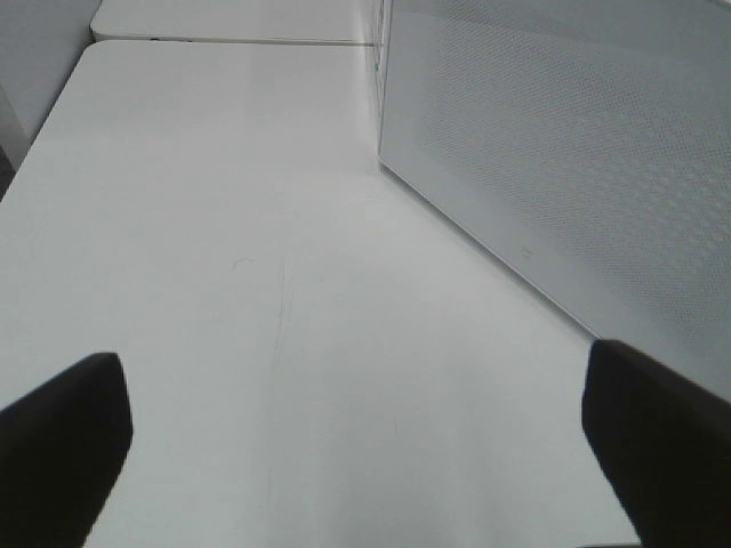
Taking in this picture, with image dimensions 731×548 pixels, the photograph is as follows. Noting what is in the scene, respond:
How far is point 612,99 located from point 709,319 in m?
0.140

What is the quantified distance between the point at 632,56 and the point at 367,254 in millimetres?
246

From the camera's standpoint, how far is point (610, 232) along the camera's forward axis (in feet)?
1.199

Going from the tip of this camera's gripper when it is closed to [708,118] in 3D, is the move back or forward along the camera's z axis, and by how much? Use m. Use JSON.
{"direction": "forward", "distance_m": 0.166}

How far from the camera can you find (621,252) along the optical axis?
36.5 centimetres

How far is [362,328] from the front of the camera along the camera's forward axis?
1.393 ft

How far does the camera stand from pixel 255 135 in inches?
22.79

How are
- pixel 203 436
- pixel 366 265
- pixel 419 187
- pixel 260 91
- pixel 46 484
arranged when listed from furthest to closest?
1. pixel 260 91
2. pixel 419 187
3. pixel 366 265
4. pixel 203 436
5. pixel 46 484

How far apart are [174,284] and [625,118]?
0.339 meters

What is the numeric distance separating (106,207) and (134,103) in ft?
0.527

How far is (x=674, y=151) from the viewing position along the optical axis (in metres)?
0.308

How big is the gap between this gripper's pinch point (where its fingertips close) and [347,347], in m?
0.295

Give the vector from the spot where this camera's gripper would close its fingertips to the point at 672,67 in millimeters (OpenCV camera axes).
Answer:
(158, -124, 170)

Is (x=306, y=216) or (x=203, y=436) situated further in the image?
(x=306, y=216)

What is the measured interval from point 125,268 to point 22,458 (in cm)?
39.7

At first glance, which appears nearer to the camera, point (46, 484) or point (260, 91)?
point (46, 484)

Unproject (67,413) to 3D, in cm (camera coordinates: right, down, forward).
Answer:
(-5.0, 2.8, 9.7)

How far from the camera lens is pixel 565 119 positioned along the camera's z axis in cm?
35.6

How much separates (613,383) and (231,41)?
0.688 m

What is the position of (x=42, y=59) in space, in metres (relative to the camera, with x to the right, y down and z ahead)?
(-0.330, -0.195, 0.585)

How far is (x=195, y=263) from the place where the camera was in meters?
0.463

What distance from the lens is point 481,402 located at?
38.7 cm

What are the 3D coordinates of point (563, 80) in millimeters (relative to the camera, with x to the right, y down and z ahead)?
(122, -103, 345)

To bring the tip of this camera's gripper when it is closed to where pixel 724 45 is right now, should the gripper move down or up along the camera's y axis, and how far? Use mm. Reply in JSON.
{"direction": "up", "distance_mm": 127}

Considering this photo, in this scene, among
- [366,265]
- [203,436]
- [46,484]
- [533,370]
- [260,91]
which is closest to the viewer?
[46,484]

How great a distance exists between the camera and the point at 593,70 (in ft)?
1.073

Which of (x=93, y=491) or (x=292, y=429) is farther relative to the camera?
(x=292, y=429)
